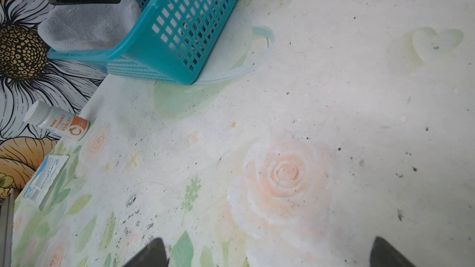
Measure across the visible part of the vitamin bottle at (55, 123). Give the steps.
Physical size: about 4.4 cm
Edge pixels: (52, 132), (61, 109)
Apparent size = sqrt((61 - 52)^2 + (132 - 109)^2) = 25 px
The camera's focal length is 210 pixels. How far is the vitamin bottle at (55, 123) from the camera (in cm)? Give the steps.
Depth = focal length * physical size / apparent size = 210 * 4.4 / 25 = 37.0 cm
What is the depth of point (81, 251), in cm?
28.6
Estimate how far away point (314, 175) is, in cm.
17.6
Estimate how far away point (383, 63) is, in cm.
18.6
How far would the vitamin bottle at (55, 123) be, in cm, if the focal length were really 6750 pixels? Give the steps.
Depth = focal length * physical size / apparent size = 6750 * 4.4 / 25 = 1188.0 cm
